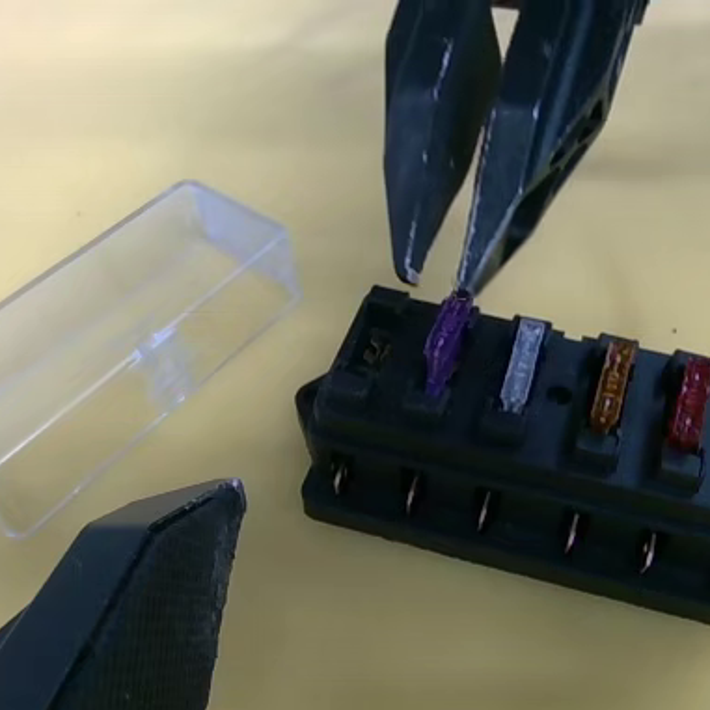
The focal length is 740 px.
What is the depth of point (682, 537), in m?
0.136
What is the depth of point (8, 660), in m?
0.060
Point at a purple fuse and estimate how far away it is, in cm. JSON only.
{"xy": [442, 353], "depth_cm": 14.1}
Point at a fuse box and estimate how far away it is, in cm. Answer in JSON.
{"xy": [511, 446], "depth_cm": 13.8}
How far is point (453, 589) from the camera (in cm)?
14.9
